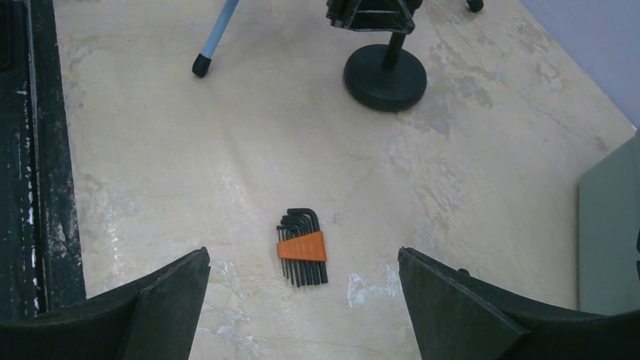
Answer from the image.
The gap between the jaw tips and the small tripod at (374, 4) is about 29.8 centimeters.
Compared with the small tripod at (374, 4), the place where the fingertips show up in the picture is lower.
